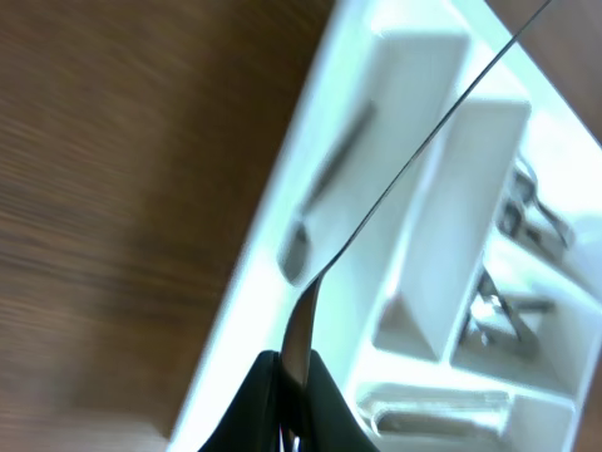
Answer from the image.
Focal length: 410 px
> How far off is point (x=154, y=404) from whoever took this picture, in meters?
0.215 meters
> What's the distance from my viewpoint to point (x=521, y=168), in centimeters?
35.4 centimeters
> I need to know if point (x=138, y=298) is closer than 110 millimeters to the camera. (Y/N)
N
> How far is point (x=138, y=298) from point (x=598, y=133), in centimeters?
50.0 centimeters
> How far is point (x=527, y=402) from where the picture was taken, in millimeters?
433 millimeters
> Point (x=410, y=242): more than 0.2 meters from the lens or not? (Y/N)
Y
